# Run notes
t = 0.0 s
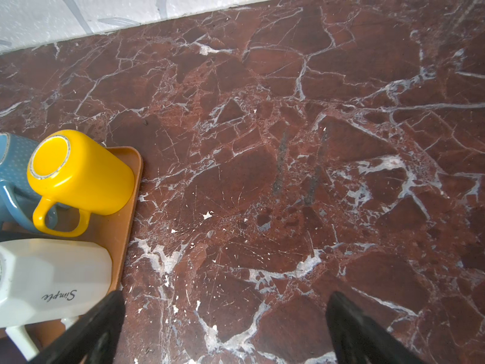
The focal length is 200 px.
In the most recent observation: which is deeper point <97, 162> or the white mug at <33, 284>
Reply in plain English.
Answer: Comparing the white mug at <33, 284> and point <97, 162>, the more distant object is point <97, 162>.
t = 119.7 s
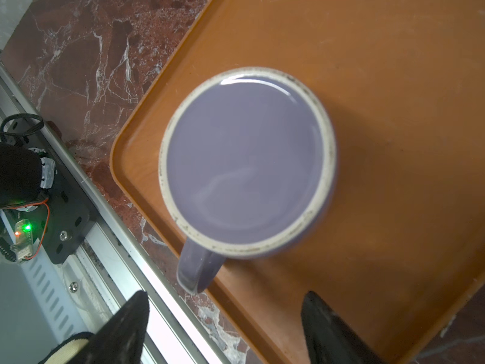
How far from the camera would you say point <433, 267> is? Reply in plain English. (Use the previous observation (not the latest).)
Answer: The image puts point <433, 267> at a depth of 22.9 centimetres.
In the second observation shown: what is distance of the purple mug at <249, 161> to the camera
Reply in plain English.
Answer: The purple mug at <249, 161> sits 8.6 centimetres from the camera.
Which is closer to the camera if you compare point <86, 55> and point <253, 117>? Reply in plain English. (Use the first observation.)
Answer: Depth-wise, of point <86, 55> and point <253, 117>, the nearer is point <253, 117>.
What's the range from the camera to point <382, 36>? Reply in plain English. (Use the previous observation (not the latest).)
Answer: Looking through the camera, point <382, 36> is about 33.9 centimetres away.
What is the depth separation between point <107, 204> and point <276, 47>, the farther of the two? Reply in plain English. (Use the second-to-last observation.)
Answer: The difference in camera distance, point <276, 47> minus point <107, 204>, is 10.0 centimetres.
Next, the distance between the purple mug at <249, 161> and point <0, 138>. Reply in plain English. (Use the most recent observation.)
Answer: distance from the purple mug at <249, 161> to point <0, 138> is roughly 36.0 centimetres
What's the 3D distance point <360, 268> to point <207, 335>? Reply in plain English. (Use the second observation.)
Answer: Between point <360, 268> and point <207, 335>, the distance is 12.5 centimetres.
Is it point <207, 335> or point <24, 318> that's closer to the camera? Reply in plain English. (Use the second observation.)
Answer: Between point <207, 335> and point <24, 318>, the one that comes first in depth is point <207, 335>.
